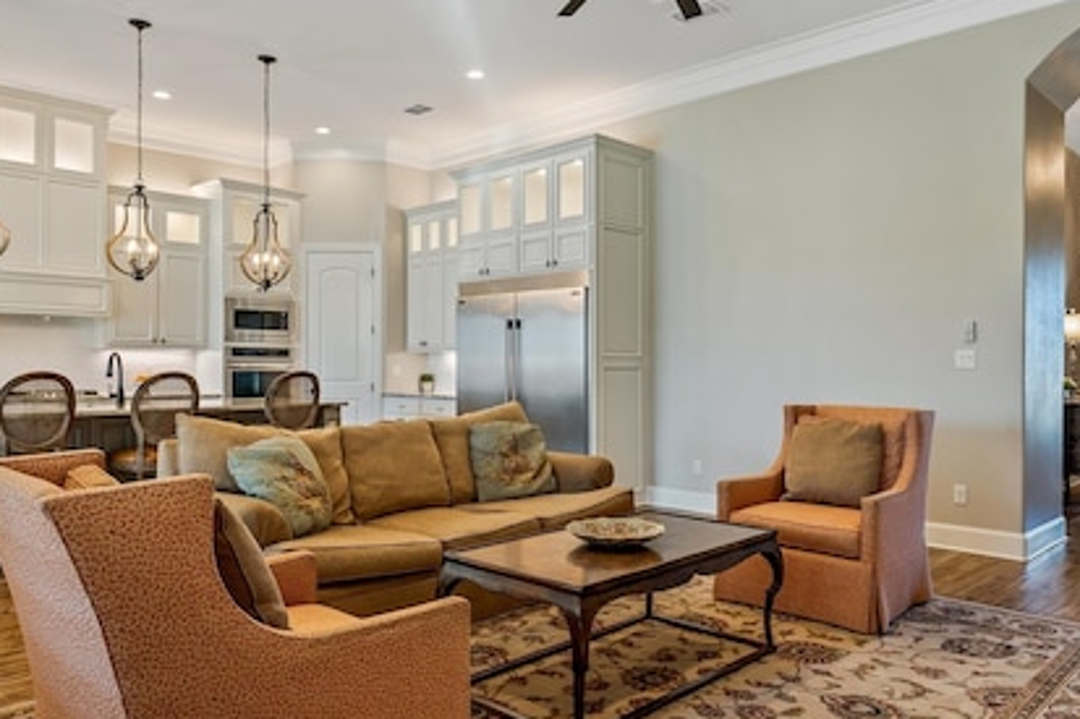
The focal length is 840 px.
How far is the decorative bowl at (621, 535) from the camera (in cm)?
292.6
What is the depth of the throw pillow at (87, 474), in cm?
189.6
